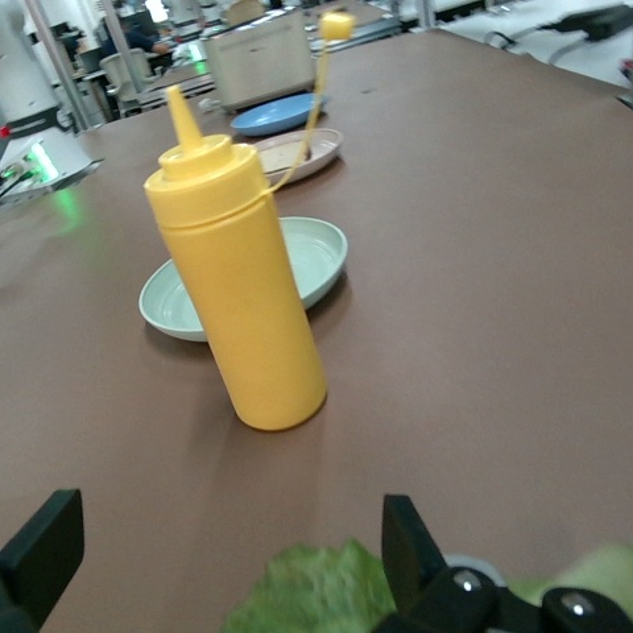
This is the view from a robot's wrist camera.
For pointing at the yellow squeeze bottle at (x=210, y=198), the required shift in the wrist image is up.
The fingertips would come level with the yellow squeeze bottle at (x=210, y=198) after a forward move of 9 centimeters.
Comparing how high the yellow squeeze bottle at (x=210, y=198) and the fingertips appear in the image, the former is higher.
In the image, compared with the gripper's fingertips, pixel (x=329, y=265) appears higher.
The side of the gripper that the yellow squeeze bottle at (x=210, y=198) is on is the left.
